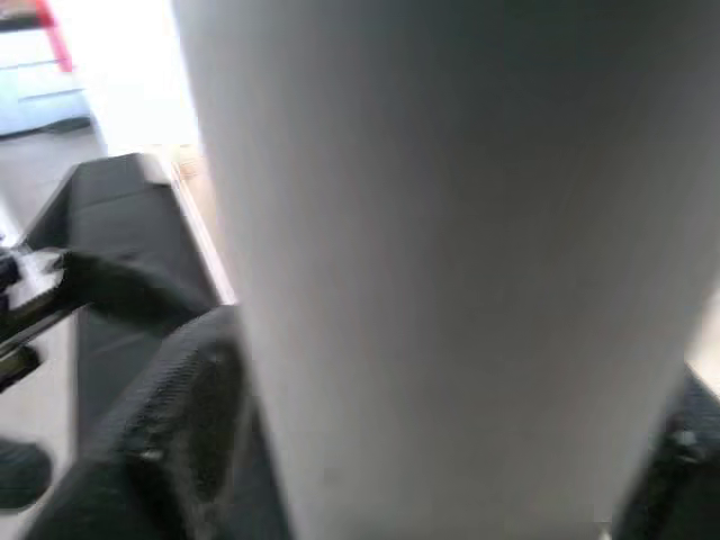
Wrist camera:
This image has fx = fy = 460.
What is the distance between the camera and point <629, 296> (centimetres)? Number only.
4.7
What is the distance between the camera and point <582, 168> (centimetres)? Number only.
4.1
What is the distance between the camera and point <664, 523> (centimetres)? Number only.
6.1
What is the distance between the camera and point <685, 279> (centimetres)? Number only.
4.7
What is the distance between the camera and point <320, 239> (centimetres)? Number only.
4.7
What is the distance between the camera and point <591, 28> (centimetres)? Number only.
3.6
